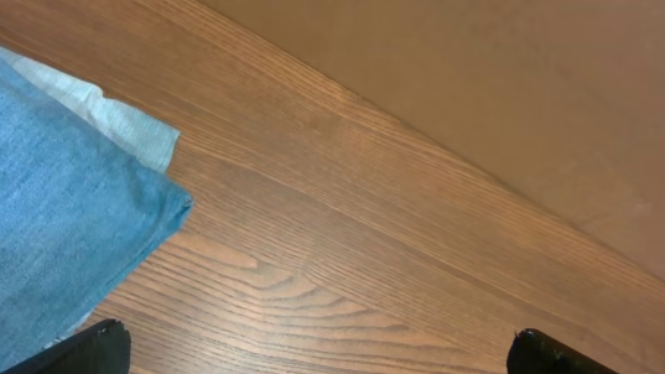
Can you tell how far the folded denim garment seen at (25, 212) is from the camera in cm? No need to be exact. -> 27 cm
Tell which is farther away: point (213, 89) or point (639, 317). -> point (639, 317)
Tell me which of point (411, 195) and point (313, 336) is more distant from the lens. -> point (411, 195)
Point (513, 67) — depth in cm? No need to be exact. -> 44 cm
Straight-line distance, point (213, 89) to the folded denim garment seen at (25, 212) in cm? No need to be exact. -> 23 cm
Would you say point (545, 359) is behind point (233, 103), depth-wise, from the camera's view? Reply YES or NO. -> NO
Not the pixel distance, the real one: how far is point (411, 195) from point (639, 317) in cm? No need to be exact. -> 46 cm
